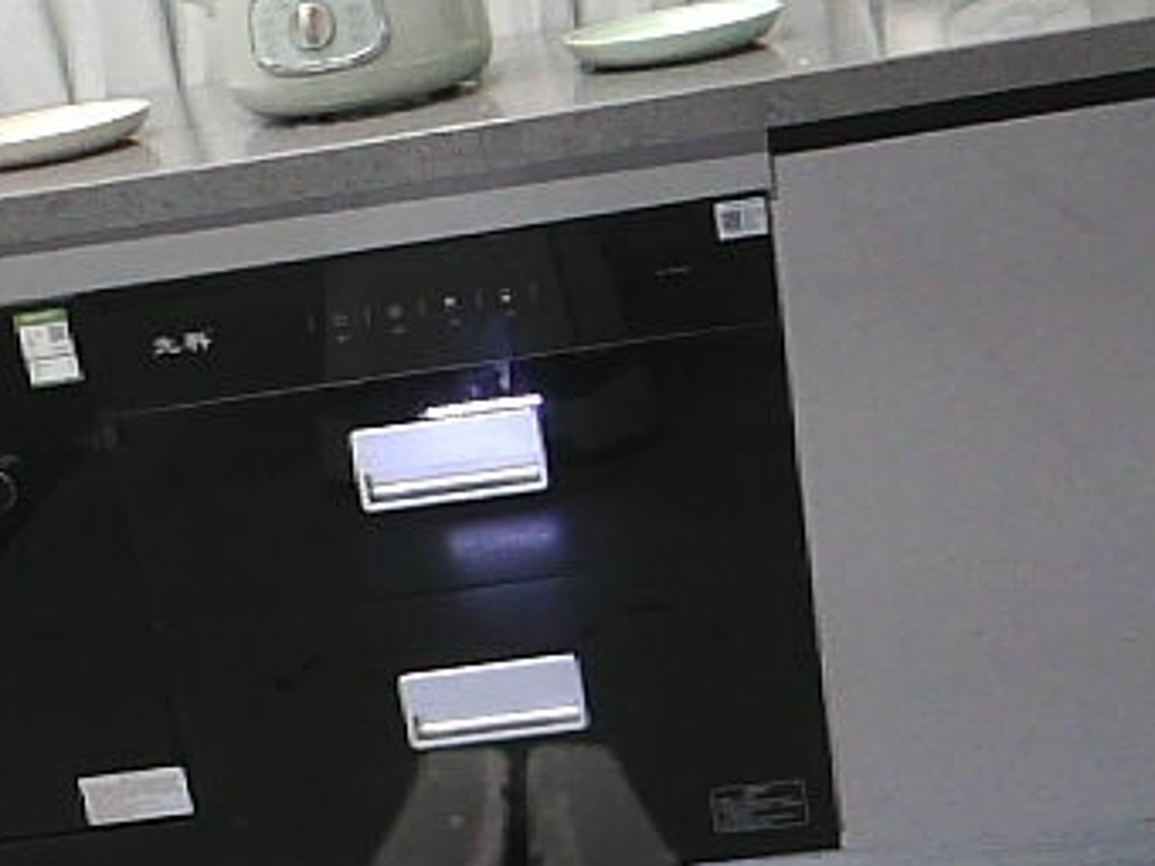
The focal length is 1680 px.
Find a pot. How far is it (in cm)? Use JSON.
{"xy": [365, 28], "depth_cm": 140.6}
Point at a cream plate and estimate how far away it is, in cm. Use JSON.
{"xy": [69, 130], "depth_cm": 147.0}
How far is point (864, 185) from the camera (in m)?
1.33
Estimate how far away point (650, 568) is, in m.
1.47
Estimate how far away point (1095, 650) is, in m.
1.47
